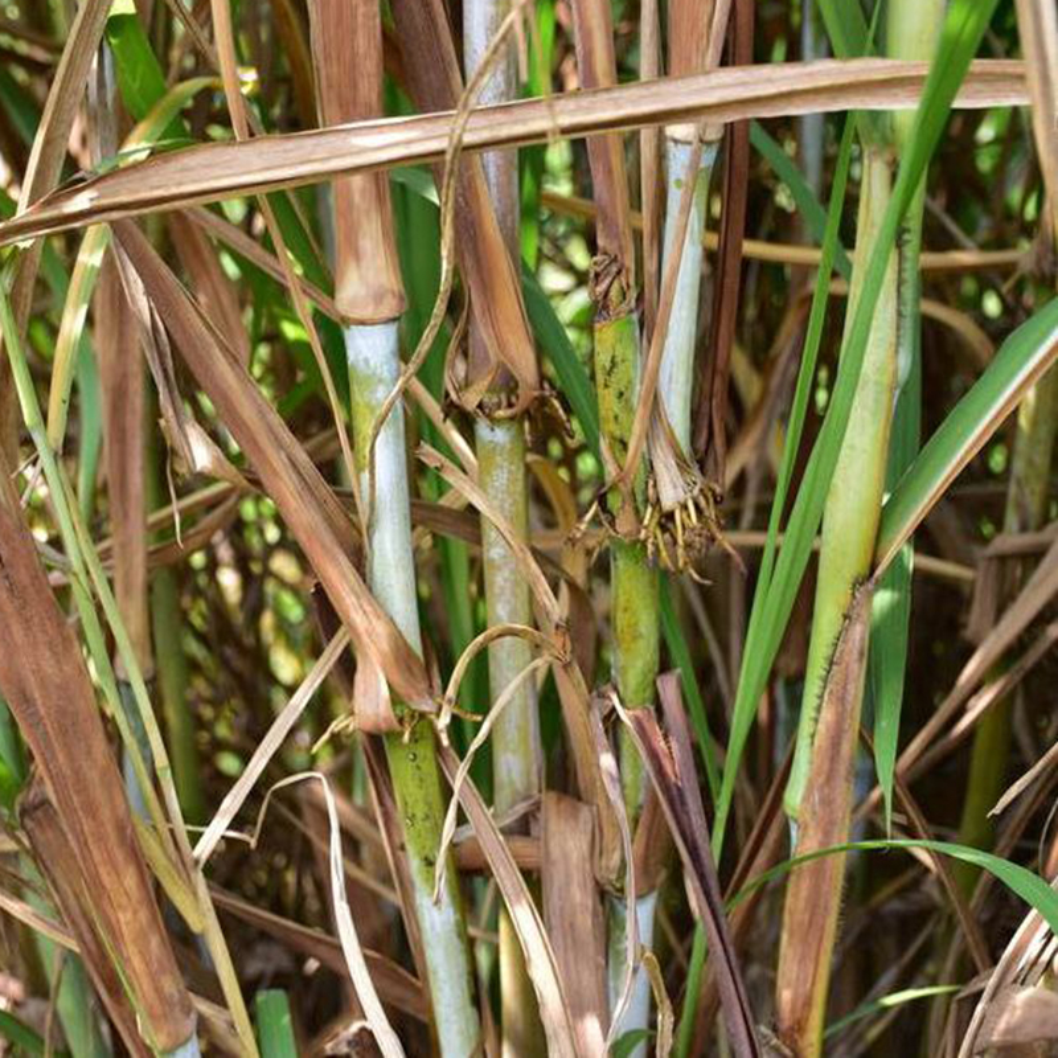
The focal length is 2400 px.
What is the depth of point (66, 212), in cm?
84.7
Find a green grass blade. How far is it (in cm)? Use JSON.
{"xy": [767, 598], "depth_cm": 91.3}
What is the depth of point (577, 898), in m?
1.005
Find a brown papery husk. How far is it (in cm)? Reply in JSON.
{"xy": [288, 491], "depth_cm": 93.7}
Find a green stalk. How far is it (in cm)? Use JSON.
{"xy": [626, 623], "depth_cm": 96.9}
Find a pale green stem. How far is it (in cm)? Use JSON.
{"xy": [849, 476], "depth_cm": 90.1}
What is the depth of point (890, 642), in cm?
96.3
